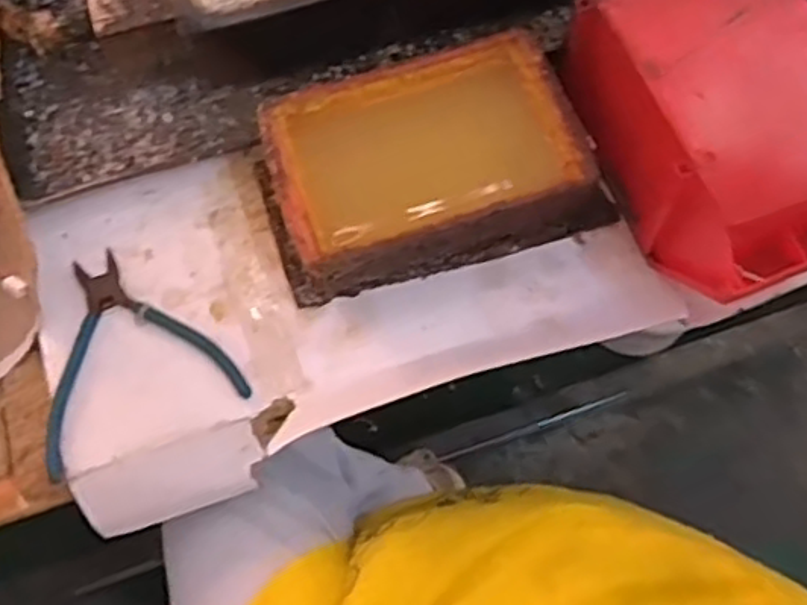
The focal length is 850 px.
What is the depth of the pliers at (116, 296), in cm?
55.7
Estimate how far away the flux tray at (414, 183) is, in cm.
58.9
